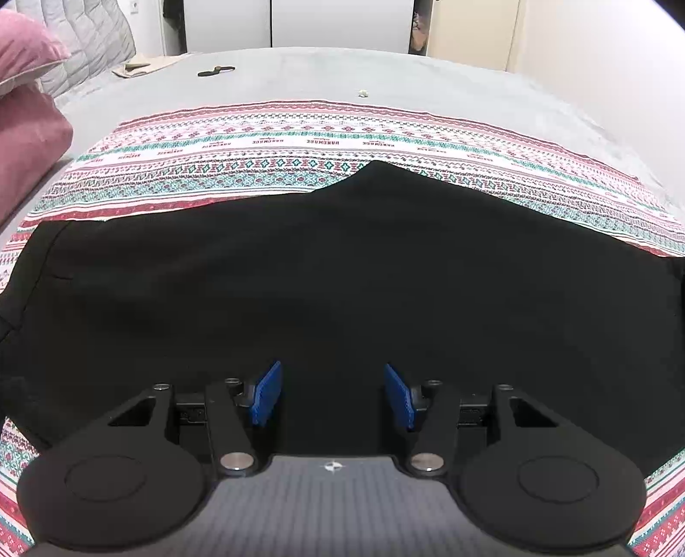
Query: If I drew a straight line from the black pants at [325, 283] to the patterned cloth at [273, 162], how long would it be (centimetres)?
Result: 18.5
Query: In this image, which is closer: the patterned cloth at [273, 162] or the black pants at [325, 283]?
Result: black pants
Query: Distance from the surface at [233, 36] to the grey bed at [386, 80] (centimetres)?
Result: 159.3
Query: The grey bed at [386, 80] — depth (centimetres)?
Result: 64.2
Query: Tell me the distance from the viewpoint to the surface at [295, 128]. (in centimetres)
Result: 39.7
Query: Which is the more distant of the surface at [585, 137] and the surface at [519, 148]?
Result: surface at [585, 137]
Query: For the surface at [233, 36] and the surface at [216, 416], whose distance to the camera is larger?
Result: surface at [233, 36]
